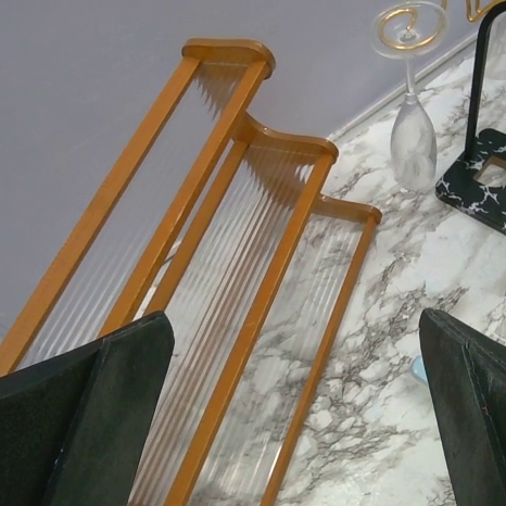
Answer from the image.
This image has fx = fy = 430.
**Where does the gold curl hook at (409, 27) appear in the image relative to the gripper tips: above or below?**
above

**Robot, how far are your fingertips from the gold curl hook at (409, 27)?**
about 0.334 meters

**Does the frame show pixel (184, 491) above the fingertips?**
no

